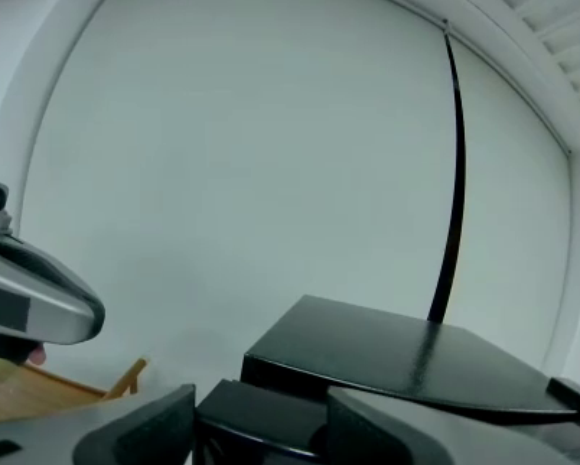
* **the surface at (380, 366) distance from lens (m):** 0.162
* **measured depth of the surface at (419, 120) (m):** 0.874
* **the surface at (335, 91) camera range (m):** 0.799
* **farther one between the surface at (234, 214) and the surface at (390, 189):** surface at (390, 189)
